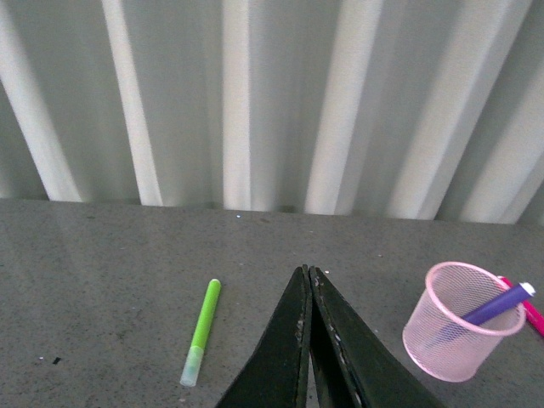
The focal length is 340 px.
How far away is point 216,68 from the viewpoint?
1.617 ft

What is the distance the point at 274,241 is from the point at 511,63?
445 mm

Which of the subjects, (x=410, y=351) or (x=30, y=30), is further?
(x=30, y=30)

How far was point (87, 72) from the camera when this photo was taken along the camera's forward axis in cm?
48.8

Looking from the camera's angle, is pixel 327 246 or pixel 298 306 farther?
pixel 327 246

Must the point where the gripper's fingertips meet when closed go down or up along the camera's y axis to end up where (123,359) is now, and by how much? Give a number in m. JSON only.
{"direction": "down", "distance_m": 0.136}

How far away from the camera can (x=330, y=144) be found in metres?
0.525

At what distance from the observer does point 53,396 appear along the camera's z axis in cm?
31.9

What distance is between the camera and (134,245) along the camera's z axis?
1.662ft

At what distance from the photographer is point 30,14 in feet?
1.403

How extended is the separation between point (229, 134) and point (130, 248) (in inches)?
8.86

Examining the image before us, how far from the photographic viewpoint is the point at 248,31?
41.7 centimetres

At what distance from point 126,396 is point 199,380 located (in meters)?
0.069

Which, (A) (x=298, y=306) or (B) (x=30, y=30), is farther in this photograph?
(B) (x=30, y=30)

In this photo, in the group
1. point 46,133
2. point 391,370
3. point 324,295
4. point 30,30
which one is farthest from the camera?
point 46,133

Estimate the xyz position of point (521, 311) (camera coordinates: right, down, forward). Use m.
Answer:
(0.238, 0.098, 0.321)

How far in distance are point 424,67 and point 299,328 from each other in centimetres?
52.8

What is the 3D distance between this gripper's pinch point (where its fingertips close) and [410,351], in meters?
0.345

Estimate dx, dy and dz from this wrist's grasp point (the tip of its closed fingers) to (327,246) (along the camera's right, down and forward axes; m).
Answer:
(0.079, 0.037, 0.434)

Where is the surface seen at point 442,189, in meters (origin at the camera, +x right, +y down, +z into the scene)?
(0.299, -0.034, 0.593)

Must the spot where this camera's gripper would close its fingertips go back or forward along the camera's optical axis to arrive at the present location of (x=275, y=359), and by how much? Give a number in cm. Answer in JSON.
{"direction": "back", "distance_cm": 3.9}

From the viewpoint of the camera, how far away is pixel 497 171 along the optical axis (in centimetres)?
57.8

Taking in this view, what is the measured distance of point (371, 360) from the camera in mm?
64

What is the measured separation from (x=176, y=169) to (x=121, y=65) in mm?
178

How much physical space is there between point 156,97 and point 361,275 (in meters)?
0.389

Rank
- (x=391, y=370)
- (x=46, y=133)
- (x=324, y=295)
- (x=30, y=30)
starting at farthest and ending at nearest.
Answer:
(x=46, y=133), (x=30, y=30), (x=324, y=295), (x=391, y=370)

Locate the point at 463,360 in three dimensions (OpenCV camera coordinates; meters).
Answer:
(0.190, 0.151, 0.334)
